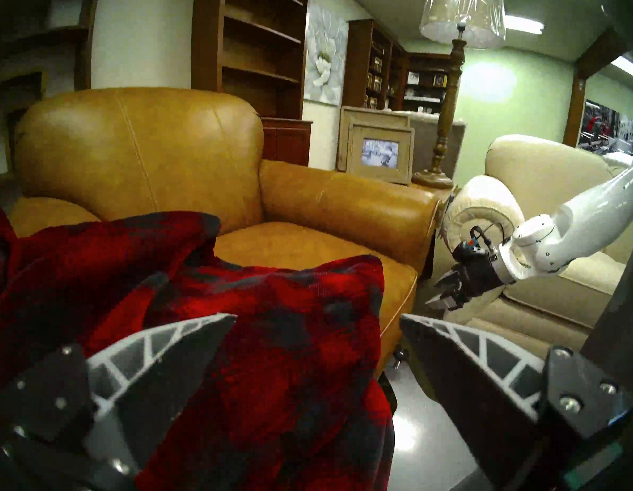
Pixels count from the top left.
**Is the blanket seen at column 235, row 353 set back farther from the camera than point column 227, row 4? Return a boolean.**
False

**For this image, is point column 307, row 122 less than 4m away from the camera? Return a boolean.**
True

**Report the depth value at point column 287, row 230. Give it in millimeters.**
About 793mm.

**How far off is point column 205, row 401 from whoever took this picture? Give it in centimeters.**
Close to 15.4cm.

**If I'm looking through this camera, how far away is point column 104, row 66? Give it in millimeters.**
Point column 104, row 66 sits about 1119mm away.

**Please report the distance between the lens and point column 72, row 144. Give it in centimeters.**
Maybe 49.1cm.

